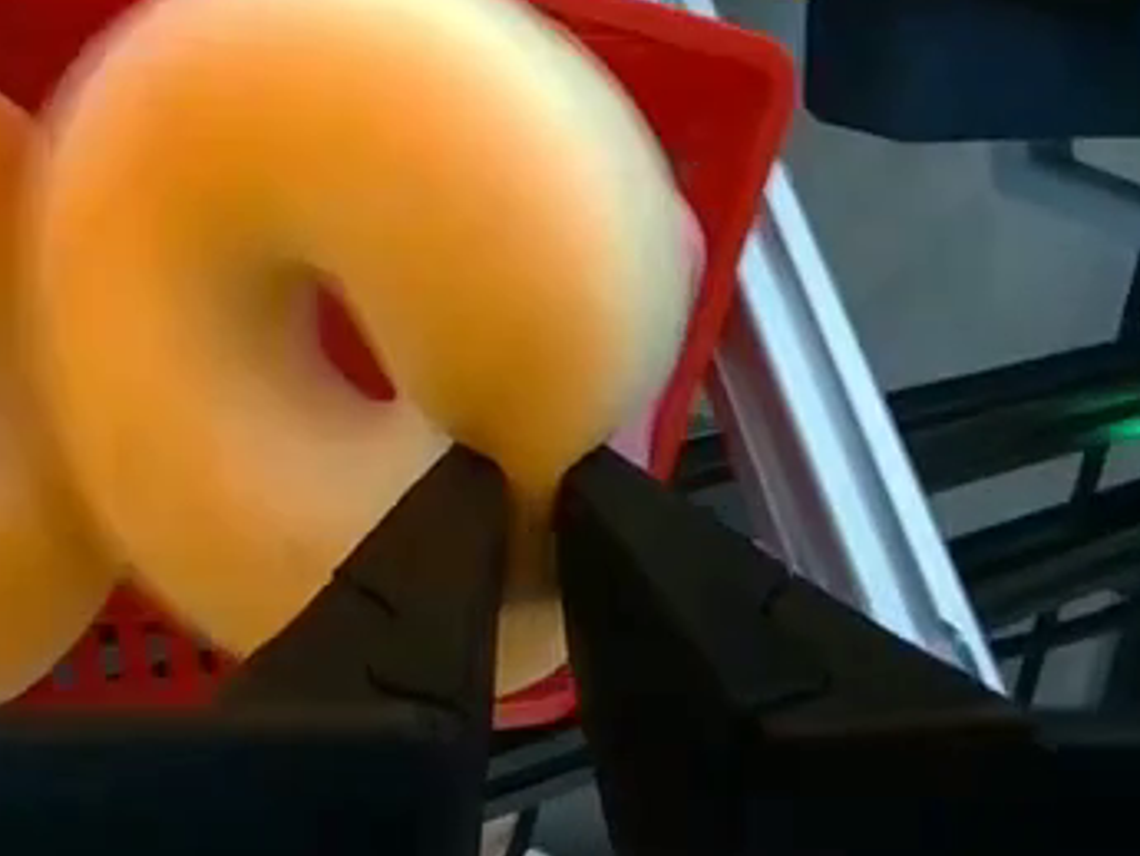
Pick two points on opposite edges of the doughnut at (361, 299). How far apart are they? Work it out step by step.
Real size ≈ 6.6 cm
Opposite edges: (35, 262), (679, 357)
Size in pixels = √((679 - 35)² + (357 - 262)²) = 651 px
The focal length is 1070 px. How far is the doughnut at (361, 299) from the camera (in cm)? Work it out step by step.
Distance = focal length · real size / size in pixels = 1070 · 6.6 / 651 = 10.8 cm
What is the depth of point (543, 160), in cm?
9.6
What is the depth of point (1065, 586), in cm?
30.7
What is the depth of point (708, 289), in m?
0.147
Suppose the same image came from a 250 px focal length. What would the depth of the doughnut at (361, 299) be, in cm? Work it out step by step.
Distance = focal length · real size / size in pixels = 250 · 6.6 / 651 = 2.5 cm
